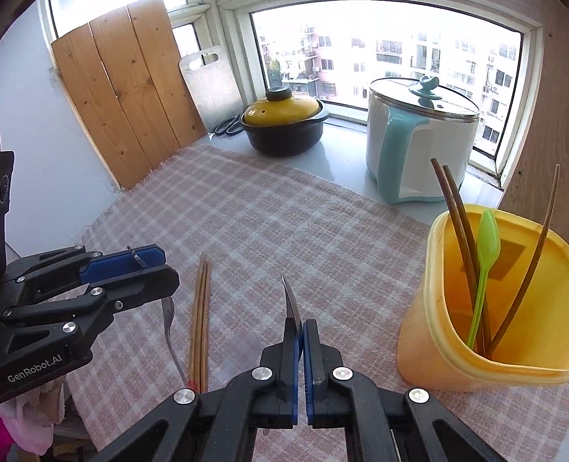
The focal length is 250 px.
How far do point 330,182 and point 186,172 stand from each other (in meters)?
0.31

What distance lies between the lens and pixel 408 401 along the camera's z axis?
5.5cm

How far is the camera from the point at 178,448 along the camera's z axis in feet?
0.13

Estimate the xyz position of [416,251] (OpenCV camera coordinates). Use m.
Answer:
(0.165, 0.023, 0.278)

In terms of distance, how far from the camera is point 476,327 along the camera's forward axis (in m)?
0.14

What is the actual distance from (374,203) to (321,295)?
164mm

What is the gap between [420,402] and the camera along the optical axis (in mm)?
54

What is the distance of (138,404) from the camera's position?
0.20 m

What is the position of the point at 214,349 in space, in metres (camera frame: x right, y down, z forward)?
(-0.079, 0.128, 0.241)

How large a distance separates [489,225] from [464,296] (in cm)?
11.5

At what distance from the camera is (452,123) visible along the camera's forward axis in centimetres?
22.7

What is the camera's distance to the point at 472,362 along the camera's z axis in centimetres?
7.6

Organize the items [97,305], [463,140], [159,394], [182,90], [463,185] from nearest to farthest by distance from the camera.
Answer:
[97,305], [159,394], [463,140], [463,185], [182,90]

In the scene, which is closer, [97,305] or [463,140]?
[97,305]

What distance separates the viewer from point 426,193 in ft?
1.02

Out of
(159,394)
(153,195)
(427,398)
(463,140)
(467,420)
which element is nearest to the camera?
(427,398)

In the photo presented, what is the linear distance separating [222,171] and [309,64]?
0.37 meters

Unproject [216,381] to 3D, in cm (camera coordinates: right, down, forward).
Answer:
(-7.3, 15.5, 21.6)

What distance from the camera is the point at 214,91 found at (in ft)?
1.89

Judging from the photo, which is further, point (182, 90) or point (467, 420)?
point (182, 90)

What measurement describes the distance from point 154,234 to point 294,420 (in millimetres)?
402

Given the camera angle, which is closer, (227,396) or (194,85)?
(227,396)

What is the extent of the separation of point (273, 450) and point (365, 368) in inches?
4.79
